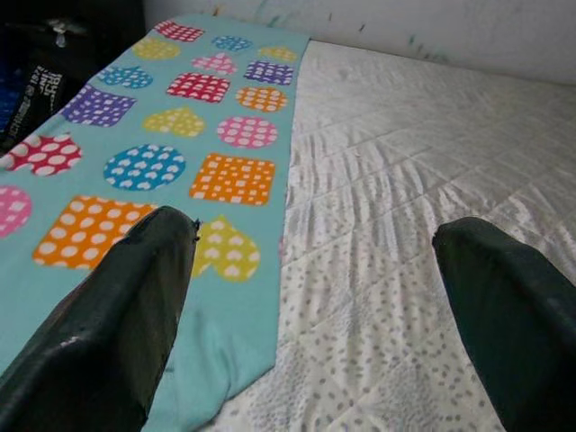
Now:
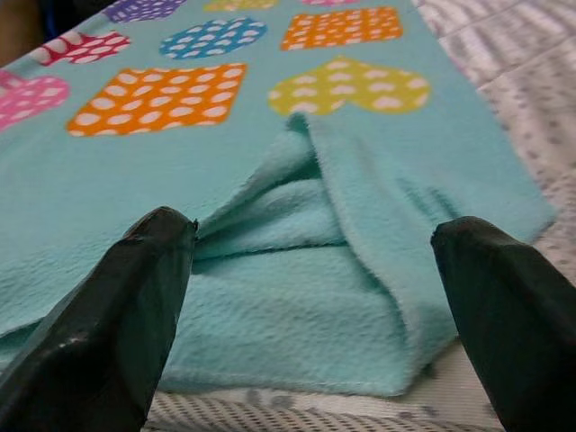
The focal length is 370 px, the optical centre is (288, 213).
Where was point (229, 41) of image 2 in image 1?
[156, 175]
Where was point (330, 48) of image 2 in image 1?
[220, 203]
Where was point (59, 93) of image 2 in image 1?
[24, 208]
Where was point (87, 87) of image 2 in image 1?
[46, 209]
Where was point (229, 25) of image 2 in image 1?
[159, 153]
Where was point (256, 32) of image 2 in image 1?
[177, 169]
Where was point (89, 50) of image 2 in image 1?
[47, 158]
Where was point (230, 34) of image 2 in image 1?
[158, 166]
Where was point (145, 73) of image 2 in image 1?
[90, 201]
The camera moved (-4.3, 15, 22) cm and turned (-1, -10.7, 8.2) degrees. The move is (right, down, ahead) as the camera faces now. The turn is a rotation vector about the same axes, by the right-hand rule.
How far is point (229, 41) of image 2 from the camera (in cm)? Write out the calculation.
In image 1: (156, 175)
Lens distortion: small
Corrected for the turn = (156, 175) rotated by (1, 10.7, -8.2) degrees = (225, 184)
Shift in y = 184 - 41 = 143 px
Pixels from centre = 184 - 213 = -29 px
Depth = (focal length × move down - pixels from centre × move ahead) / shift = (370 × 15 - (-29) × 22) / 143 = (5550 - (-638)) / 143 = 6188 / 143 = 43.3 cm
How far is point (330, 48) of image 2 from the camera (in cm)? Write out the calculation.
In image 1: (220, 203)
Lens distortion: small
Corrected for the turn = (220, 203) rotated by (1, 10.7, -8.2) degrees = (288, 202)
Shift in y = 202 - 48 = 154 px
Pixels from centre = 202 - 213 = -11 px
Depth = (focal length × move down - pixels from centre × move ahead) / shift = (370 × 15 - (-11) × 22) / 154 = (5550 - (-242)) / 154 = 5792 / 154 = 37.6 cm
